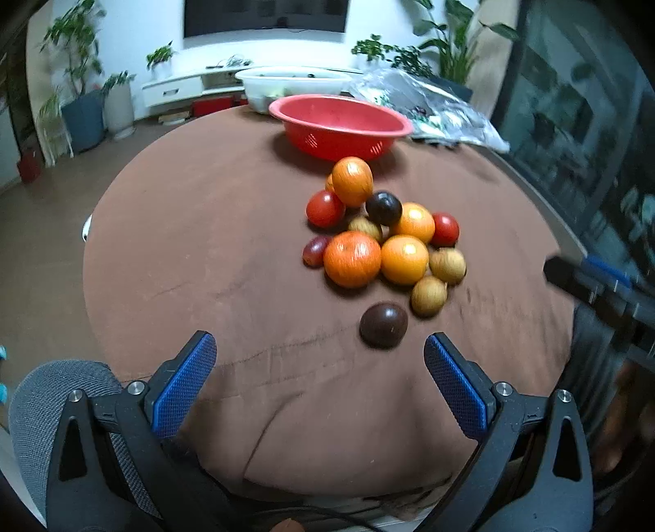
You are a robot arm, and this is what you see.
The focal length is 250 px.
Estimate the distance between the camera and the brown-clothed counter at (x=205, y=253).
Answer: 18.5 centimetres
Determine whether pixel (x=409, y=433) is positioned farther from the camera than pixel (x=398, y=280).
Answer: nope
What's the distance to the dark plum at (x=383, y=325) from the camera position?
Answer: 13.9 centimetres
Of the two, pixel (x=437, y=366) and pixel (x=292, y=362), which one is farther back?
Answer: pixel (x=292, y=362)
From where this photo was taken, how far away is pixel (x=259, y=75)?
Answer: 44.8 centimetres
